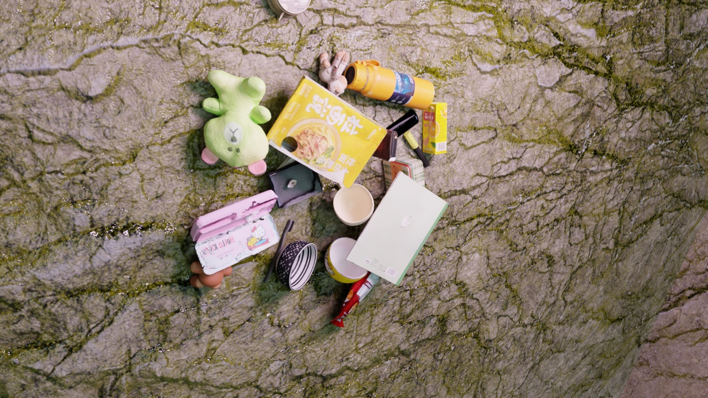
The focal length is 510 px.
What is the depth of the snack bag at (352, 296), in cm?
133.1
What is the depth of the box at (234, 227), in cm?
110.9
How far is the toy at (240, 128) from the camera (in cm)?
104.6
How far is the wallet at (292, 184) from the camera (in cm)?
116.5
